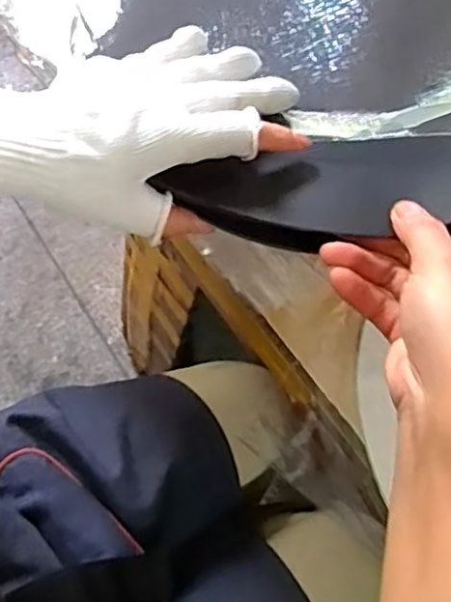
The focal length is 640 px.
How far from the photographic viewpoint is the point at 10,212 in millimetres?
1311

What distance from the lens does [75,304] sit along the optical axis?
127.8cm

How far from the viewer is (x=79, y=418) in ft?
1.88

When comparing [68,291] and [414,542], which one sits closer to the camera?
[414,542]

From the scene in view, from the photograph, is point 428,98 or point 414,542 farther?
point 428,98

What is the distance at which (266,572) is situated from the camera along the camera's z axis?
569 mm

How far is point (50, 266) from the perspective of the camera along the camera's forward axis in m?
1.29

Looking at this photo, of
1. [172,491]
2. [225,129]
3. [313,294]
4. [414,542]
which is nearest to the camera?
[414,542]

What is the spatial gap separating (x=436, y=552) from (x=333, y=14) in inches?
11.99

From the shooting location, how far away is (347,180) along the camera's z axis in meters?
0.35

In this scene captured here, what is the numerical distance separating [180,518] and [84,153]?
404 mm

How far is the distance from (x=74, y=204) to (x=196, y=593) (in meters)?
0.38

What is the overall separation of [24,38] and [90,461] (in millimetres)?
338

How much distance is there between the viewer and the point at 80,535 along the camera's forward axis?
1.661ft

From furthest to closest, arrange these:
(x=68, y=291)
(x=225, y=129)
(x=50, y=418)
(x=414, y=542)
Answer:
(x=68, y=291) > (x=50, y=418) > (x=225, y=129) > (x=414, y=542)

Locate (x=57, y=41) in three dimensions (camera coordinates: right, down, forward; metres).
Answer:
(-0.121, -0.189, 0.433)

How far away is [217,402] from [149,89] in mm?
341

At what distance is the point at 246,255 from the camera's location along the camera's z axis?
0.44m

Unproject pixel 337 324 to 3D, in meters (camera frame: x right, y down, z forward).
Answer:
(0.072, 0.012, 0.458)

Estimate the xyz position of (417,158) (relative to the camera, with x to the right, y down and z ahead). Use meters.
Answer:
(0.102, -0.079, 0.361)

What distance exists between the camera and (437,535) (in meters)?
0.27

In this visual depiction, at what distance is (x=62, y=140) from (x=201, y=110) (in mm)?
77

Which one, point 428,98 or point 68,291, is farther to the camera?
point 68,291
